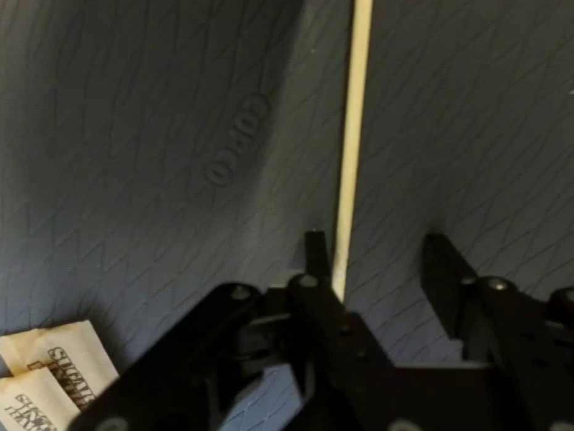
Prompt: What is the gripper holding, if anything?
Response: Nothing

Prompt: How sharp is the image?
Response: Somewhat soft and blurry

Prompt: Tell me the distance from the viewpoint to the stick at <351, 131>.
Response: Roughly 15.6 cm

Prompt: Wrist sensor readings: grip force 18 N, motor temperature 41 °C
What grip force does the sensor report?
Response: 18 N

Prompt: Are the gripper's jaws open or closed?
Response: Open

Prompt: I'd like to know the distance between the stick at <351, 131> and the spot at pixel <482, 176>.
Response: Roughly 4.9 cm

